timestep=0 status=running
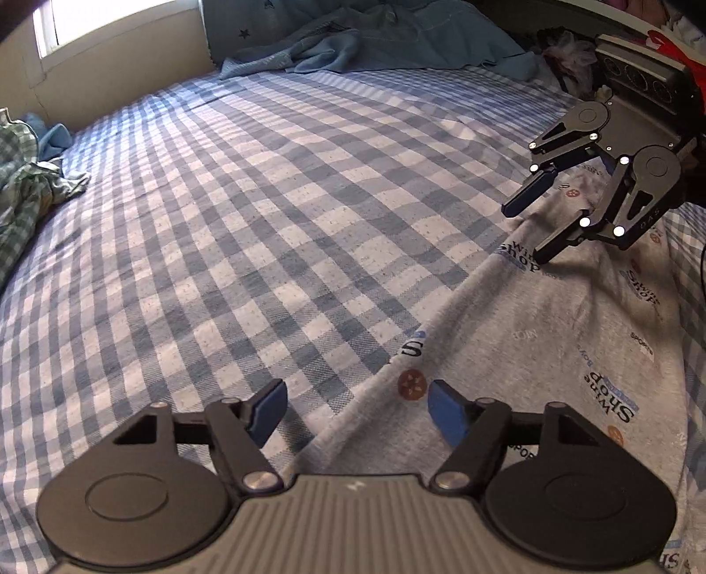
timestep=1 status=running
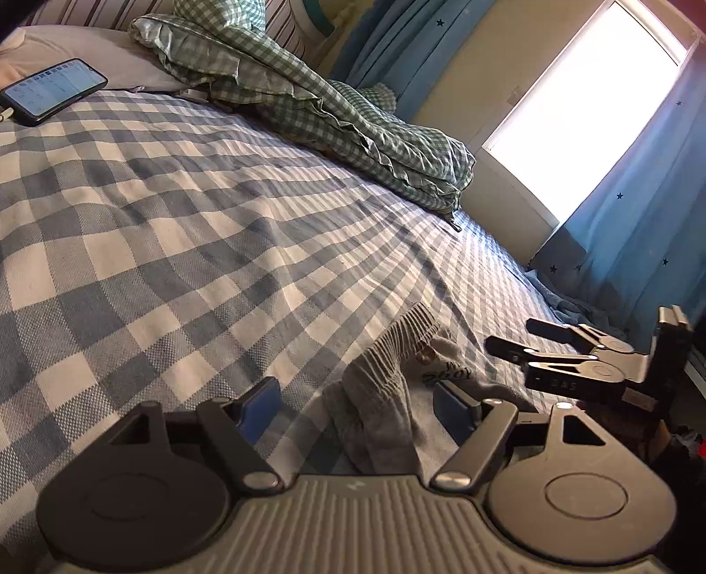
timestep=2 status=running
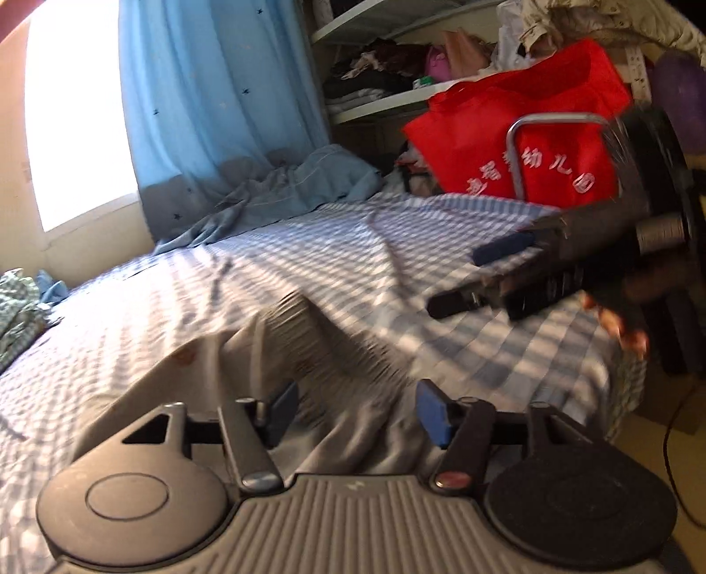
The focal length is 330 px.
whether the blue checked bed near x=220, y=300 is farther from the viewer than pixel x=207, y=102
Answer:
no
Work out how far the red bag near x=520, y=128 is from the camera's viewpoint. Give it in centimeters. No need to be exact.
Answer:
I'd say 52 cm.
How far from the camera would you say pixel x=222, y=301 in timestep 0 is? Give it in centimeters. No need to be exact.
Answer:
The depth is 21 cm.
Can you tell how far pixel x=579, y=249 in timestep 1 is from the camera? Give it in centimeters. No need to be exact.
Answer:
121 cm, roughly.
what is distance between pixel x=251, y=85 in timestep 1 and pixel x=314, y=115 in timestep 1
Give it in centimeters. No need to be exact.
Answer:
Roughly 13 cm.
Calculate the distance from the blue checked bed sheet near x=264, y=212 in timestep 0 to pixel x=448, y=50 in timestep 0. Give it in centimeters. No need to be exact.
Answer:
I'd say 90 cm.
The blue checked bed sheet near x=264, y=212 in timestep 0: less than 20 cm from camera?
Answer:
no
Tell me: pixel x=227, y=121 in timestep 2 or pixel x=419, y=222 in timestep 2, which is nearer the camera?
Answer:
Pixel x=419, y=222 in timestep 2 is closer.
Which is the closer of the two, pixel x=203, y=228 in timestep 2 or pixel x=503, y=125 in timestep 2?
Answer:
It looks like pixel x=503, y=125 in timestep 2 is nearer.
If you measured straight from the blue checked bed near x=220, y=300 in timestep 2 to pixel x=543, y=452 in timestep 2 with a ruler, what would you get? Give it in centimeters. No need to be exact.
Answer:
Somewhere around 49 cm.
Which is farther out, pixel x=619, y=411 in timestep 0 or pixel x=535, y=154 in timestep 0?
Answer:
Pixel x=535, y=154 in timestep 0.
